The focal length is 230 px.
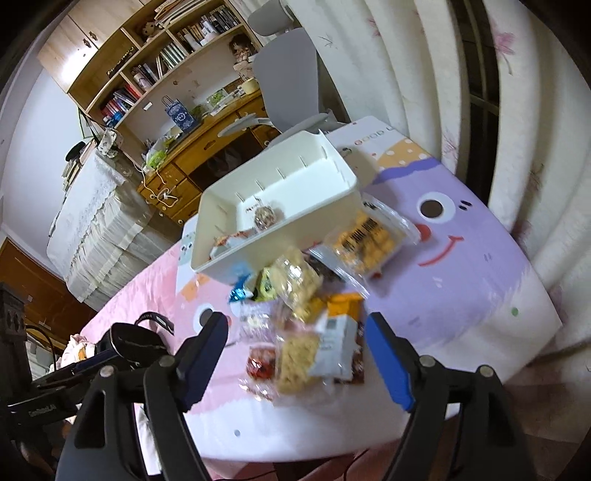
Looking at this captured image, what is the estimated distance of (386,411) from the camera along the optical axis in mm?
210

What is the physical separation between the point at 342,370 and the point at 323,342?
0.148 ft

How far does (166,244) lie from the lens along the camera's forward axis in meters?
1.458

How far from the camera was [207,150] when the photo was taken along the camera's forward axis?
1.180 meters

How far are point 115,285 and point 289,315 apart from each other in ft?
6.633

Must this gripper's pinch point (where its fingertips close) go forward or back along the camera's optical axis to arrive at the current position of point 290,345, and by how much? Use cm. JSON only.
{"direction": "forward", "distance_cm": 15.0}

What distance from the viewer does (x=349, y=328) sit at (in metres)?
0.255

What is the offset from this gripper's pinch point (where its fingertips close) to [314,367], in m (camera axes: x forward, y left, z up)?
(0.099, -0.019, -0.088)

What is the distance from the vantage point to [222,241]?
1.329 feet

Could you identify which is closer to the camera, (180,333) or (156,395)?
(156,395)

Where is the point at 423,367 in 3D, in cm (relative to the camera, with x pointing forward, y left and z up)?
(6.6, -4.7, -4.1)

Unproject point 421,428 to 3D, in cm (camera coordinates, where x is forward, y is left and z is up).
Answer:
(4.1, -3.4, -4.7)

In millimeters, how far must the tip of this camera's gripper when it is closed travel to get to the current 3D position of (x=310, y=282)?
175

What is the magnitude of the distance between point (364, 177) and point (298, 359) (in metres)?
0.345

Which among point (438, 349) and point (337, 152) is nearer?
point (438, 349)

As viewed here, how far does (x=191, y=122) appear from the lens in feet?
4.253

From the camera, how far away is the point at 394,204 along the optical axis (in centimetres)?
35.1

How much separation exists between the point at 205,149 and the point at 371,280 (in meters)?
1.268

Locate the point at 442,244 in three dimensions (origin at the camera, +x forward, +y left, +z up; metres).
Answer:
(0.278, -0.211, 0.015)

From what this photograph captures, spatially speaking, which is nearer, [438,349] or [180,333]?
[438,349]

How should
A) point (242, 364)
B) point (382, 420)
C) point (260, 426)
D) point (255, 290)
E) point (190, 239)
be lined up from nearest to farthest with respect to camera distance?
1. point (382, 420)
2. point (260, 426)
3. point (242, 364)
4. point (255, 290)
5. point (190, 239)

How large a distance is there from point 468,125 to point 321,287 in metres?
0.377

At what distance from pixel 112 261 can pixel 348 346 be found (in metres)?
1.915

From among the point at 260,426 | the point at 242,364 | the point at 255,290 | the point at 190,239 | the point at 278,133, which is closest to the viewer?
the point at 260,426

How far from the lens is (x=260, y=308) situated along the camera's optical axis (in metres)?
0.325

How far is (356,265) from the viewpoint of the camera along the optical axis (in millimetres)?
280

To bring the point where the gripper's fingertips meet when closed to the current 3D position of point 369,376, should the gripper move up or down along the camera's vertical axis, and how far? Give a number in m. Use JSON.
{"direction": "down", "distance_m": 0.115}
